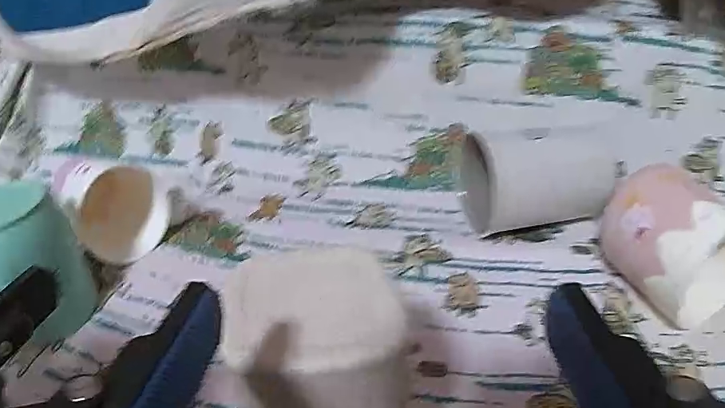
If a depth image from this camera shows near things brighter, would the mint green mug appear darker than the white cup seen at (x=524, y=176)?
no
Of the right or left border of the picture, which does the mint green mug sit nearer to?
left
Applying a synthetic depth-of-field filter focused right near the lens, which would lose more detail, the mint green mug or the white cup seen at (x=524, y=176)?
the white cup
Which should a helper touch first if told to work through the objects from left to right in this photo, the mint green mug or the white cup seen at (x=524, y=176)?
the mint green mug
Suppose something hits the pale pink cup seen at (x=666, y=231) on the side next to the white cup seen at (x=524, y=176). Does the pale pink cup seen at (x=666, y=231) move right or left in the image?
right
